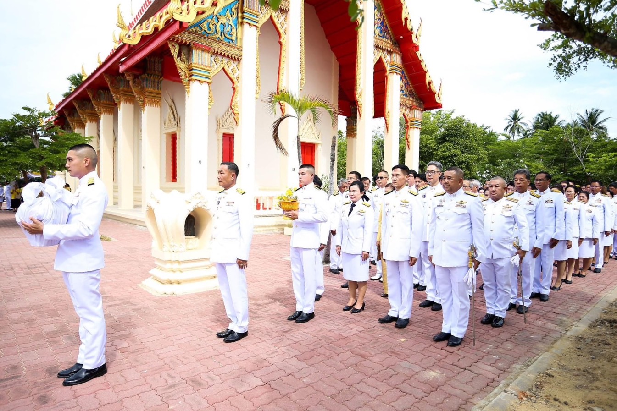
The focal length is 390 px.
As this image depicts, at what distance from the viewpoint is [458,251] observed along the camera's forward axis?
404cm

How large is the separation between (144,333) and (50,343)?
0.86 m

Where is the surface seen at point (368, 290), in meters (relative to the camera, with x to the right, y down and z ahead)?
(0.96, 1.36, 6.20)

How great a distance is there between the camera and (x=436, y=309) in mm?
5258

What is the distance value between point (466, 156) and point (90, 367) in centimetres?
2390

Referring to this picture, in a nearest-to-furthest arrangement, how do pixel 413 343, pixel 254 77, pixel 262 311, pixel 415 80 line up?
pixel 413 343
pixel 262 311
pixel 254 77
pixel 415 80

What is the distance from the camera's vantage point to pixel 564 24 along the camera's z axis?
2613mm

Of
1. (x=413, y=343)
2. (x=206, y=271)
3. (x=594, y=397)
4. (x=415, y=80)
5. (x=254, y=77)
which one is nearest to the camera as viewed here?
(x=594, y=397)

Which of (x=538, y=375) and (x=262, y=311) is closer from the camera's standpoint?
(x=538, y=375)

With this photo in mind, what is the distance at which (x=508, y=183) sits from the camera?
6.83m

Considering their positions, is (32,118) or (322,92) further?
(322,92)

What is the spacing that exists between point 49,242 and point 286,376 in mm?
2216

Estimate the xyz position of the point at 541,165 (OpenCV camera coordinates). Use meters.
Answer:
(13.12, -2.25, 21.83)

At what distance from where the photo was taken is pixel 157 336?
4.09 m

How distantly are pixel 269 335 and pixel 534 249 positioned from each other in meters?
3.93

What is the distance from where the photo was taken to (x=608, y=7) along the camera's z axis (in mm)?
2836

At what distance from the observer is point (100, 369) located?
3.22m

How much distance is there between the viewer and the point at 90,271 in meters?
3.12

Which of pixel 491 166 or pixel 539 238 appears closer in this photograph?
pixel 539 238

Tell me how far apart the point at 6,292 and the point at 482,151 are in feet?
82.1

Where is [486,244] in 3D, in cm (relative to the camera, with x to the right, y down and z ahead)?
(200, 44, 436)

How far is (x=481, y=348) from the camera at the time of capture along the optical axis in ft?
13.1

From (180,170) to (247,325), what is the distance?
35.7ft
